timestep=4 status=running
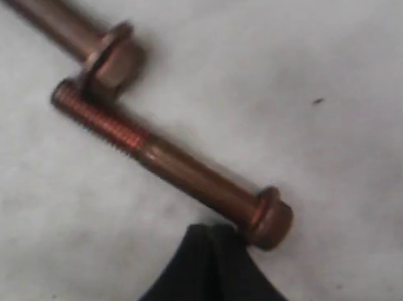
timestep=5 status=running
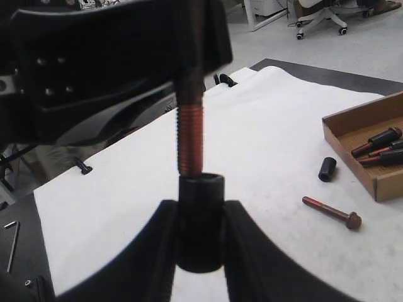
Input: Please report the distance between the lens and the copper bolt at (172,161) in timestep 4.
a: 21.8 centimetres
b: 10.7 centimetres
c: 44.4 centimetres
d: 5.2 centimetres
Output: b
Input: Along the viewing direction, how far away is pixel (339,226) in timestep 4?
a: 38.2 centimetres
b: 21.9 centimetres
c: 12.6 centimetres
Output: c
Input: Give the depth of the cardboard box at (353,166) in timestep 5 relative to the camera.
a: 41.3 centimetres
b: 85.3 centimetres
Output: a
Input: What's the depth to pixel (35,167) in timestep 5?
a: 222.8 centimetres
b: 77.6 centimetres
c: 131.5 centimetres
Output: a
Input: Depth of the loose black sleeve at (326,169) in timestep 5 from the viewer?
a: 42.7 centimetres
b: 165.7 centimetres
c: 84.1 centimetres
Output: a
